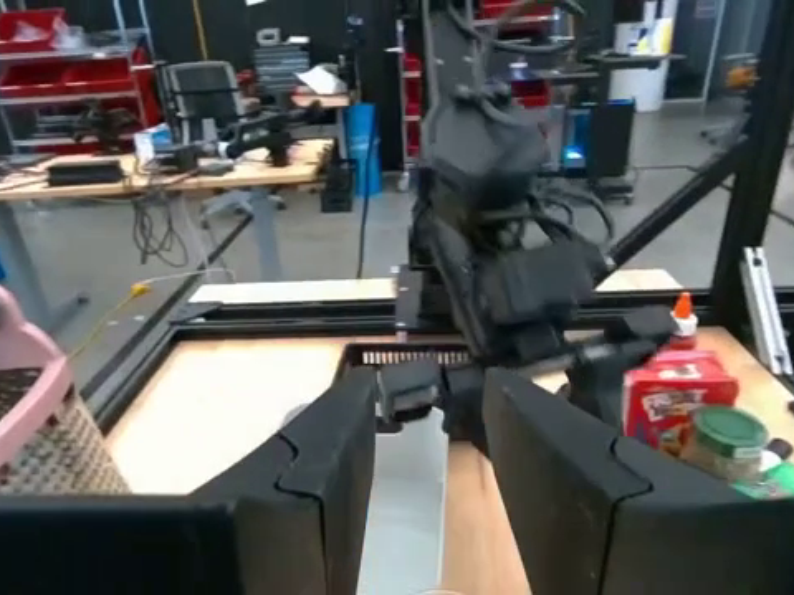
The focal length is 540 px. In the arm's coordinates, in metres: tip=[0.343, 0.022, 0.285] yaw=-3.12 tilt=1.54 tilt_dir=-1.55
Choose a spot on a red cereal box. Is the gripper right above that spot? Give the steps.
Red cereal box: at (682, 382)
Spot straight below the gripper: below the picture
Offset right in the picture ≈ 0.183 m
Offset up in the picture ≈ 0.217 m
Picture right, in the arm's axes = (cos(yaw), sin(yaw)) = (cos(-3.12), sin(-3.12)) = (-1.000, -0.022)
Picture up, in the arm's axes = (-sin(yaw), cos(yaw)) = (0.022, -1.000)
Move = offset right × picture right + offset up × picture up = 0.183 × (-1.000, -0.022) + 0.217 × (0.022, -1.000) = (-0.178, -0.221) m
Goal = tip + move = (0.343, 0.022) + (-0.178, -0.221) = (0.165, -0.199) m
Distance to move = √((-0.178)² + (-0.221)²) = 0.284 m
Lined up (within 0.02 m)? 0.284 ≥ 0.02, so no
